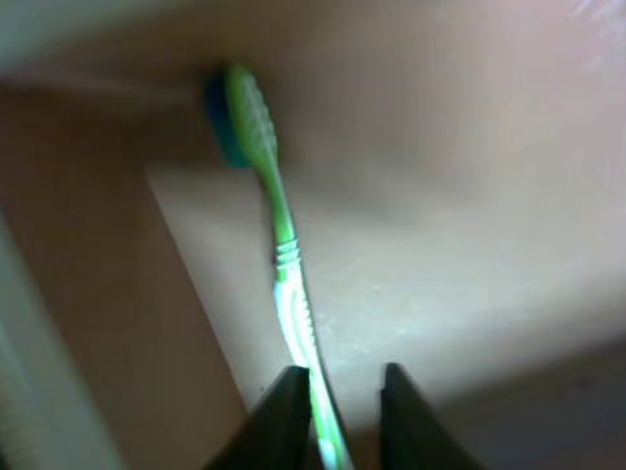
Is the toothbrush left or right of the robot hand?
Left!
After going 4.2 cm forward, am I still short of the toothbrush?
Yes.
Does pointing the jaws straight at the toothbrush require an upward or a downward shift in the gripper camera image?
In the picture, up.
